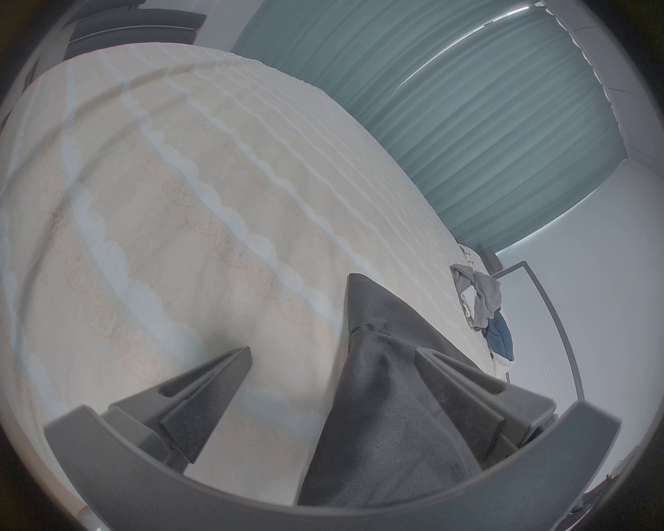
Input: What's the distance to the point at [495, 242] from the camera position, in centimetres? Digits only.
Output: 134.0
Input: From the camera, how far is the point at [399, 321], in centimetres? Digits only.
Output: 14.6
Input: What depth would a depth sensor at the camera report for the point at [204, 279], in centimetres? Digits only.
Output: 8.5
